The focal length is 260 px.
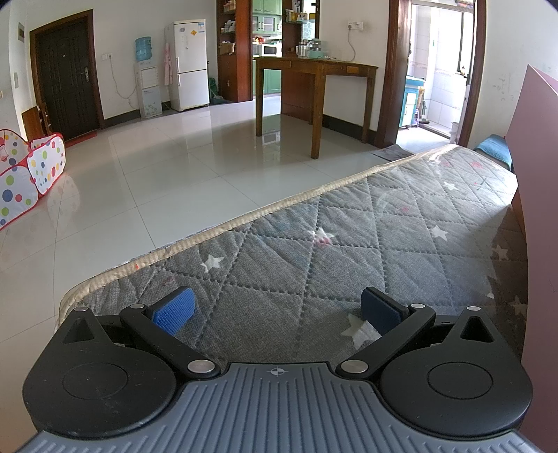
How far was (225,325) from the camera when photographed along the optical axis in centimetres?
14.5

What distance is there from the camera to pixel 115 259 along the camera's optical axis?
113.6cm

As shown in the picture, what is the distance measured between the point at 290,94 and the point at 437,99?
239.3cm

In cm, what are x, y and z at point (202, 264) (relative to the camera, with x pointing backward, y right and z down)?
(-18.3, -5.4, 2.2)

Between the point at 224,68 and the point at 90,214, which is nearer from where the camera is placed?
the point at 90,214

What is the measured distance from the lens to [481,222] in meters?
0.231

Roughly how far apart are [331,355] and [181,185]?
175.0cm

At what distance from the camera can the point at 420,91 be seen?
2839 millimetres

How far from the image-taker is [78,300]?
0.482ft

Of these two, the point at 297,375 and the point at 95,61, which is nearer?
the point at 297,375

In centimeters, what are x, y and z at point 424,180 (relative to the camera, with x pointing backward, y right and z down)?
(-30.0, 19.0, -6.9)

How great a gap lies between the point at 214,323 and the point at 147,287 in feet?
0.191

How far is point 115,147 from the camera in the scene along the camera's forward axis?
8.059 feet

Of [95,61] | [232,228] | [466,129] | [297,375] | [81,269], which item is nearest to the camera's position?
[297,375]

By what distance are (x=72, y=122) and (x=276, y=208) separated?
4613mm

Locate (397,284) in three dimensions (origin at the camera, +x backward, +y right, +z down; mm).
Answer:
(-168, 83, 35)

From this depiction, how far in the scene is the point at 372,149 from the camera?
227.9cm

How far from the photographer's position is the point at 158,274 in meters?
0.174

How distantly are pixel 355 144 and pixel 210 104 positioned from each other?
2.646 m

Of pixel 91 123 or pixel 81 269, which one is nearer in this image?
pixel 81 269

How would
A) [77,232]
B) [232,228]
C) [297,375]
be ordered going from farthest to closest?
[77,232]
[232,228]
[297,375]

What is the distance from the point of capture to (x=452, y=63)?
2.720 m

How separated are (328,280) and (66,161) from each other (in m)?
3.478
